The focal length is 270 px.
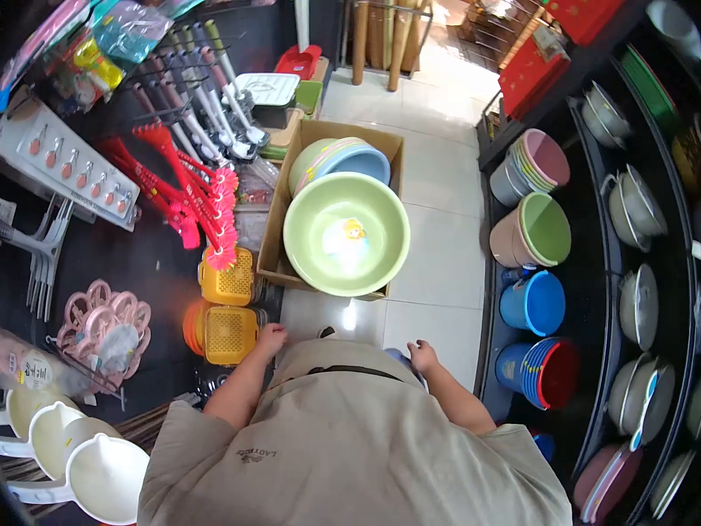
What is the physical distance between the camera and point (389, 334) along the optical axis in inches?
60.23

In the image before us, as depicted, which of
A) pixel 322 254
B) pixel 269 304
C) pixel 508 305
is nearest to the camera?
pixel 322 254

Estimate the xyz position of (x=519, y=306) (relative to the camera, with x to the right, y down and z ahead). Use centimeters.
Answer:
(92.4, 23.4, 125.8)

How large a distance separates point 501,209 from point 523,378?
1.041 meters

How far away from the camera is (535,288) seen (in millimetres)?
1167

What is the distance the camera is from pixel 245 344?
1.019m

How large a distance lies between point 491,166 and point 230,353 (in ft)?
6.349

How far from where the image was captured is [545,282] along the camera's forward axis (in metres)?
1.165

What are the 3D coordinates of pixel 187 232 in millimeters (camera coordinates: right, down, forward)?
(-569, -106, 819)

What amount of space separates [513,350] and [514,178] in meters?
0.977

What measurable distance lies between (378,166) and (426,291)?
88.9 centimetres

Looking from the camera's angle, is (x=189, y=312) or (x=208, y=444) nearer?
(x=208, y=444)

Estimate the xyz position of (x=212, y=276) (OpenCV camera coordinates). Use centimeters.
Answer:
(-57.5, 5.6, 101.9)

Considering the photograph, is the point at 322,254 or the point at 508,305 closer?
the point at 322,254

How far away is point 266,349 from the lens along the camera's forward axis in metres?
0.586

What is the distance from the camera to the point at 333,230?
2.730ft

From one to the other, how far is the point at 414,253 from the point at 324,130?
3.083 feet

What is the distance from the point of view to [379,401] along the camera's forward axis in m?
0.312

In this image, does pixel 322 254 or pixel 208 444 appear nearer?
pixel 208 444

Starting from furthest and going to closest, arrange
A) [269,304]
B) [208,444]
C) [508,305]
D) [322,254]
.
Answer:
[508,305] → [269,304] → [322,254] → [208,444]

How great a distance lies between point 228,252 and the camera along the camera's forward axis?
75.3 centimetres

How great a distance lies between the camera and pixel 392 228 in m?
0.756

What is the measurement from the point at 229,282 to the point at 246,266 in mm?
109
